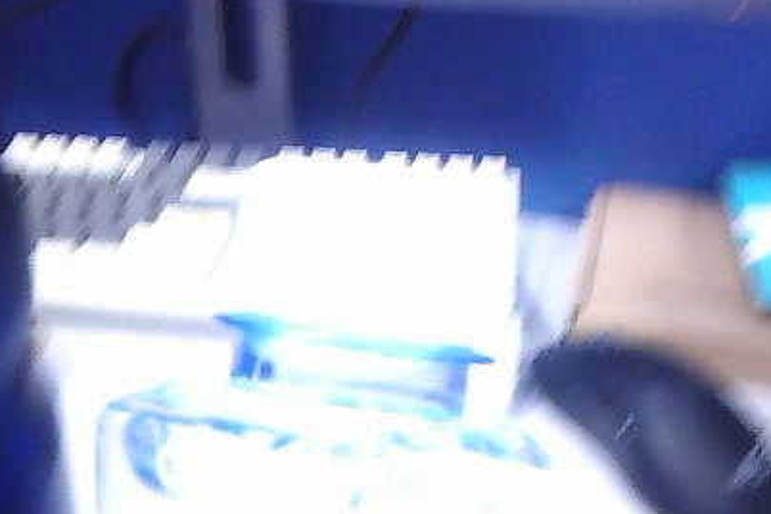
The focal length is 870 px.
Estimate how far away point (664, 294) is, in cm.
43.5
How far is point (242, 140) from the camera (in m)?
0.581
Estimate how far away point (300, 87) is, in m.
0.582
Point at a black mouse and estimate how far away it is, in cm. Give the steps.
Location: (674, 436)
Endpoints: (630, 478), (717, 395)
Size in the image = sqrt((717 - 630)**2 + (478 - 395)**2) = 120 px
Physical size ~ 4.6 cm
Distance = focal length * physical size / size in the image = 870 * 4.6 / 120 = 33.3 cm
